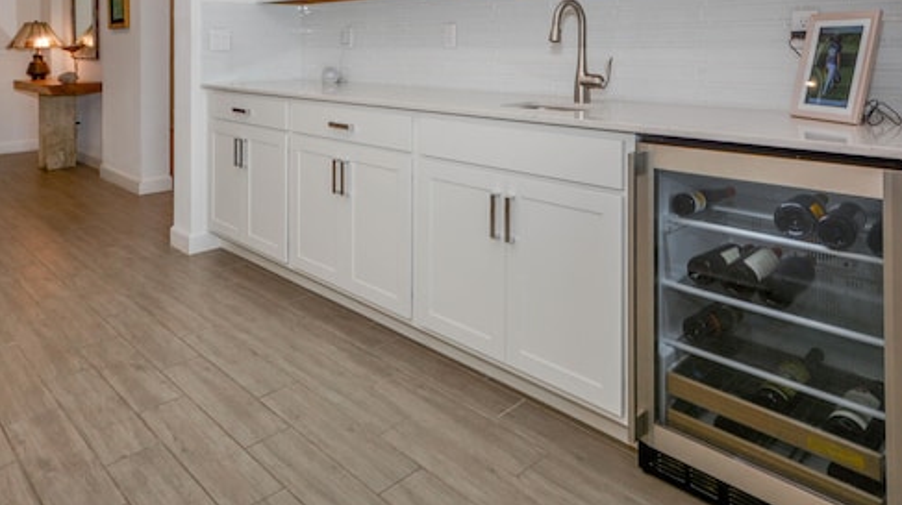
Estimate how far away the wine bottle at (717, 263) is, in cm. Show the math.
Edges: (686, 276), (741, 254)
True size: about 15.0 cm
Size in the image = sqrt((741 - 686)^2 + (276 - 254)^2) = 59 px
Focal length: about 690 px
Distance = focal length * true size / size in the image = 690 * 15.0 / 59 = 175.4 cm
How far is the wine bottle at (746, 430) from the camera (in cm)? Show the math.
Edges: (713, 420), (772, 443)
True size: about 15.5 cm
Size in the image = sqrt((772 - 713)^2 + (443 - 420)^2) = 63 px
Distance = focal length * true size / size in the image = 690 * 15.5 / 63 = 169.8 cm
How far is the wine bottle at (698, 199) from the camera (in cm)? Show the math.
Edges: (669, 205), (734, 195)
True size: about 16.8 cm
Size in the image = sqrt((734 - 669)^2 + (205 - 195)^2) = 66 px
Distance = focal length * true size / size in the image = 690 * 16.8 / 66 = 175.6 cm
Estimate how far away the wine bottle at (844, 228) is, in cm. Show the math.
Edges: (816, 224), (865, 224)
True size: about 10.6 cm
Size in the image = 865 - 816 = 49 px
Distance = focal length * true size / size in the image = 690 * 10.6 / 49 = 149.3 cm
